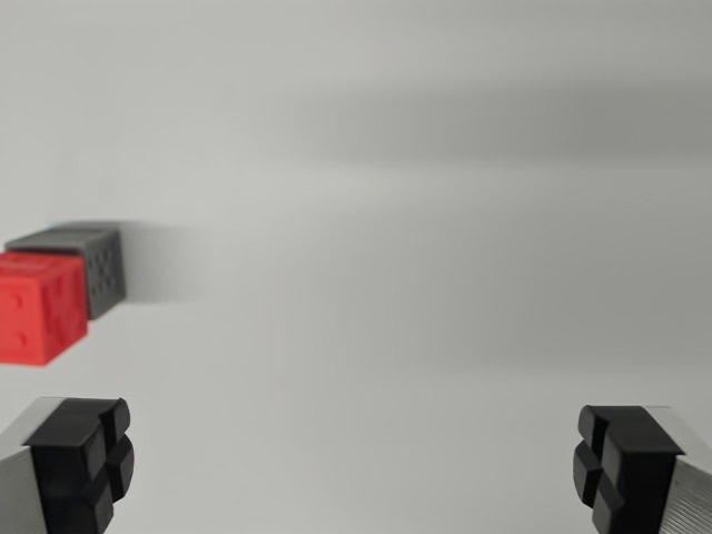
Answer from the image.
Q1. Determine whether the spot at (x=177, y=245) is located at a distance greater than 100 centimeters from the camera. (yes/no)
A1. no

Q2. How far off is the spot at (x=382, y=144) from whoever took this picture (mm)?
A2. Close to 402 millimeters.

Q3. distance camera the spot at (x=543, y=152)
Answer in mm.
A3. Close to 401 millimeters.

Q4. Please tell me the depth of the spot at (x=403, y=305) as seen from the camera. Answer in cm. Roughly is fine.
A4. It's roughly 43 centimeters from the lens.

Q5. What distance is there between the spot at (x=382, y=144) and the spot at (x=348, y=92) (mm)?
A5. It's about 42 millimeters.

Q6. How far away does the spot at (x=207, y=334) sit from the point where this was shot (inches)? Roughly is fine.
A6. Looks like 17 inches.

